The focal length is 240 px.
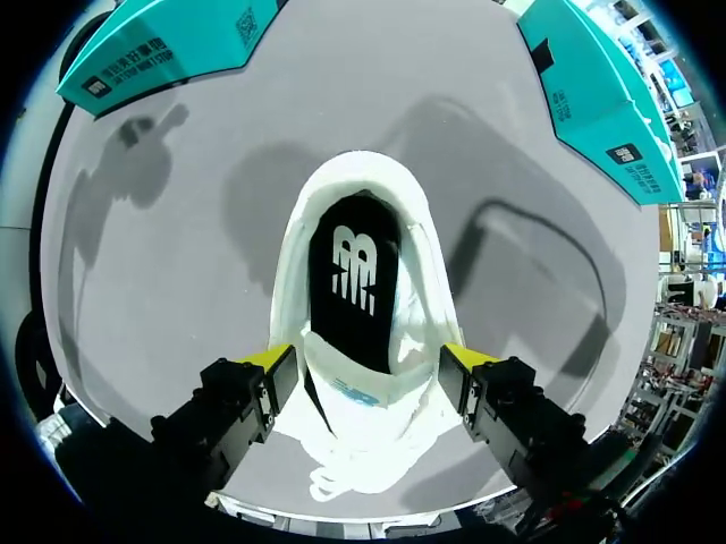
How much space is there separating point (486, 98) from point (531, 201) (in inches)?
5.14

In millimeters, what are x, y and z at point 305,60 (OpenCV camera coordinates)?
(-68, -217, 186)

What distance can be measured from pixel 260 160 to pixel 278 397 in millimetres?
191

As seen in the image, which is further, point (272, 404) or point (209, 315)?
point (209, 315)

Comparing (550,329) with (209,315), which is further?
(550,329)

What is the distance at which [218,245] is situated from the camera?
186mm

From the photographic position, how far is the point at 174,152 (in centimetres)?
17.6

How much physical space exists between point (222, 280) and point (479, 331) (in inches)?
9.72

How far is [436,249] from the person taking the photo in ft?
0.367

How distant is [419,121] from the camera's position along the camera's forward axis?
0.200 m

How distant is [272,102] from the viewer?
7.32 inches

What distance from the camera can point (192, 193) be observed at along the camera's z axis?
18.1cm

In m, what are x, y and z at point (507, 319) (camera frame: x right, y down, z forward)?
(0.145, 0.060, 0.216)

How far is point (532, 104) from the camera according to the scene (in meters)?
0.214

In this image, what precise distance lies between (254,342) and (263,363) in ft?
0.431

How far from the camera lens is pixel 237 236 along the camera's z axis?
18.8cm

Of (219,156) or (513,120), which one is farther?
(513,120)
